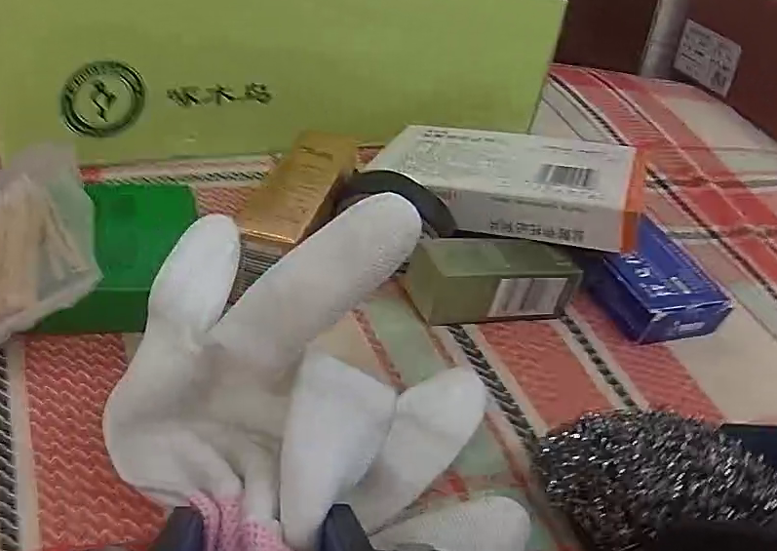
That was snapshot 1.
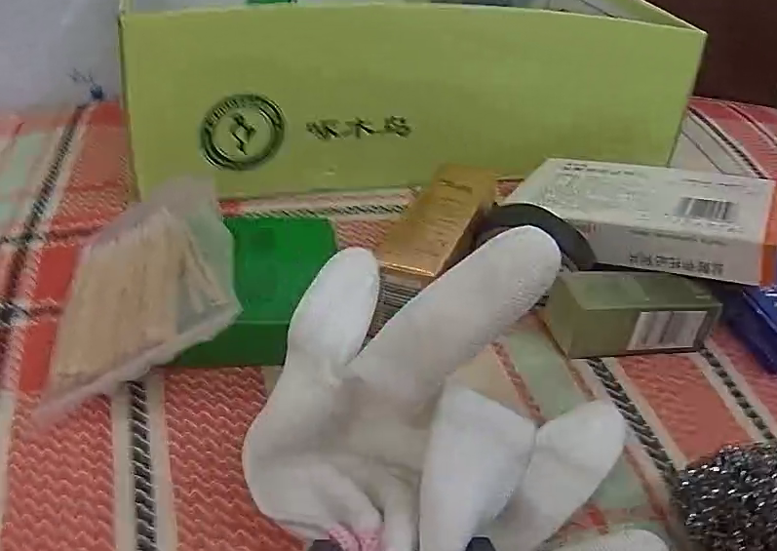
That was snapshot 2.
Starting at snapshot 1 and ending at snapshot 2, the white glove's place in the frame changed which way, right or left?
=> right
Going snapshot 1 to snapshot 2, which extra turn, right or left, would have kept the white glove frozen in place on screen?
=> right
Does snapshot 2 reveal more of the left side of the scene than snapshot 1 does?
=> yes
